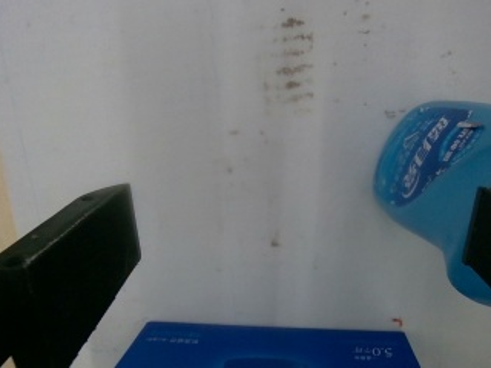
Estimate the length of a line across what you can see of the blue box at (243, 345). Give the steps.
True size: about 24.2 cm
Endpoints: (132, 345), (408, 345)
Size in the image = 408 - 132 = 276 px
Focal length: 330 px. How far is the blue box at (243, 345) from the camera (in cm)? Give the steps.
Distance from the camera = focal length * true size / size in the image = 330 * 24.2 / 276 = 28.9 cm
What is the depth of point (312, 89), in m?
0.26
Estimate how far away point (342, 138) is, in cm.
26.9
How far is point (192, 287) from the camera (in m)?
0.31
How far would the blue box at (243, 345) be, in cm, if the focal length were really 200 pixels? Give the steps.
Distance from the camera = focal length * true size / size in the image = 200 * 24.2 / 276 = 17.5 cm
